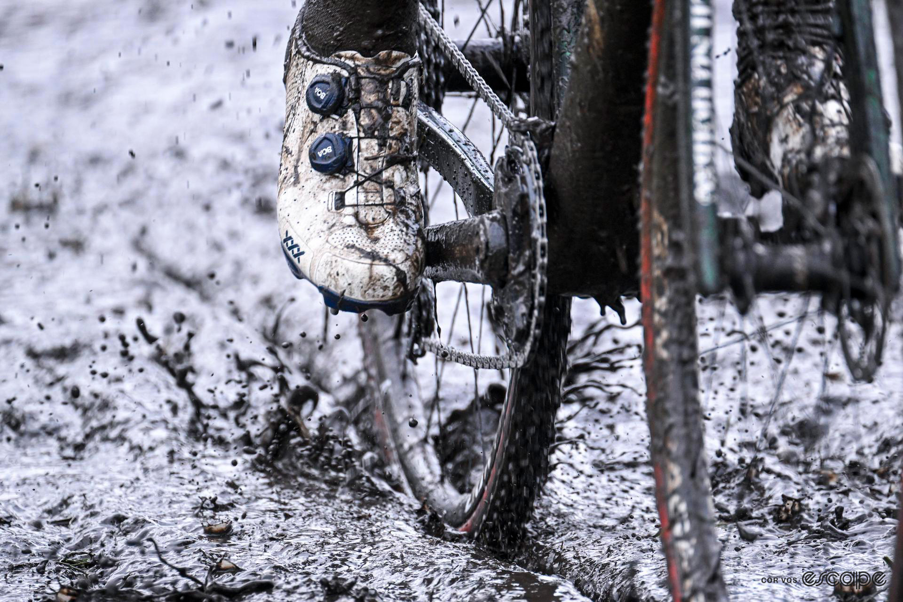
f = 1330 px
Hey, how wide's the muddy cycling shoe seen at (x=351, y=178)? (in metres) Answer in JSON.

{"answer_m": 0.103}

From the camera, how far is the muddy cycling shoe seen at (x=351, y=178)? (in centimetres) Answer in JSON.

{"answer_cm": 101.2}

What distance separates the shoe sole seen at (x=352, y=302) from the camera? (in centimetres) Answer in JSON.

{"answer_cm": 100.5}

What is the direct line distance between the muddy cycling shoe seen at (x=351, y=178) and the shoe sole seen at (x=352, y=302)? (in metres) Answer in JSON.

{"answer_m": 0.095}

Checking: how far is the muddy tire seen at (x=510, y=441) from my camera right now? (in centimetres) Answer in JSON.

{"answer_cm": 112.1}

